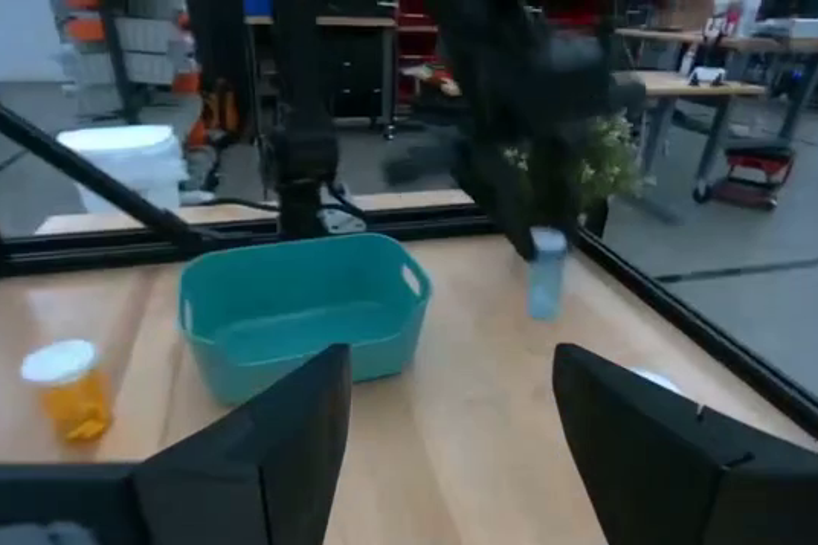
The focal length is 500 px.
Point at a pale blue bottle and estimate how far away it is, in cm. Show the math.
Location: (548, 237)
Edge pixels: (545, 320), (549, 228)
Apparent size = √((549 − 545)² + (320 − 228)²) = 92 px
Physical size ≈ 6.6 cm
Distance = focal length × physical size / apparent size = 500 × 6.6 / 92 = 35.9 cm
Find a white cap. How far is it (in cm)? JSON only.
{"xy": [57, 365], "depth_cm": 34.0}
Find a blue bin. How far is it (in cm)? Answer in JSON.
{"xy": [284, 298], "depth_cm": 49.6}
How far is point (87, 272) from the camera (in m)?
0.581
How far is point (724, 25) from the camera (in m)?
2.698
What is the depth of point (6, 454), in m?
0.353
